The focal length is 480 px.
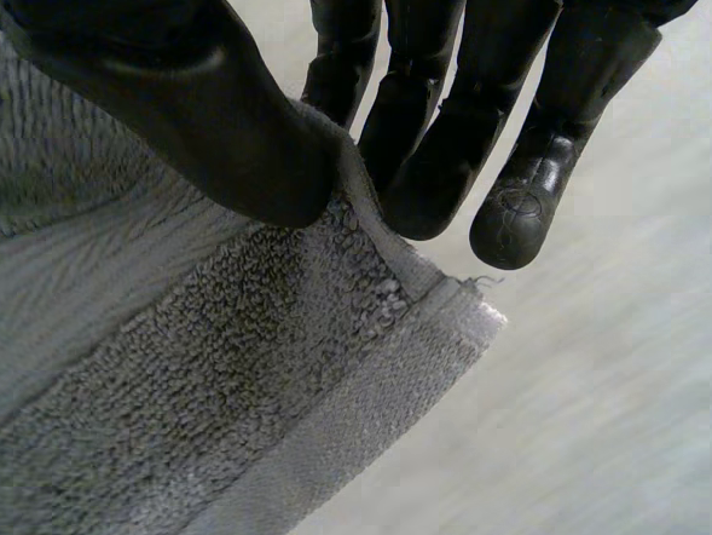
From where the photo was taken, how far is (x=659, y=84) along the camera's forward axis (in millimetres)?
602

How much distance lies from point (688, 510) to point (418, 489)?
0.304 metres

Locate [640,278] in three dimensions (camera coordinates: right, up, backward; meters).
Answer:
(0.342, -0.014, -0.568)

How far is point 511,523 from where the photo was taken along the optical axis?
0.535m

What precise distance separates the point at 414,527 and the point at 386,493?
0.159ft

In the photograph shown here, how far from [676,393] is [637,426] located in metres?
0.060

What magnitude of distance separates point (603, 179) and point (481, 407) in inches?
12.50

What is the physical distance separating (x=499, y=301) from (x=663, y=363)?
0.664 ft

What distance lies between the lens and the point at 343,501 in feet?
1.779

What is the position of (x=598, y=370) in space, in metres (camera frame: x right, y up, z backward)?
(0.285, -0.121, -0.555)

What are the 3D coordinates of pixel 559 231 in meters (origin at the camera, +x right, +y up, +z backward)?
(0.249, 0.044, -0.582)

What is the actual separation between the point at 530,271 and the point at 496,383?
0.458 feet

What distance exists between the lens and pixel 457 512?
0.539 meters

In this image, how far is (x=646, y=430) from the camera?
544 mm

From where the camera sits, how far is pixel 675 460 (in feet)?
1.762

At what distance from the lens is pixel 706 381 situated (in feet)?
1.795

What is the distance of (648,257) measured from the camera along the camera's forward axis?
0.572 m

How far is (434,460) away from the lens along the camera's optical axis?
547mm
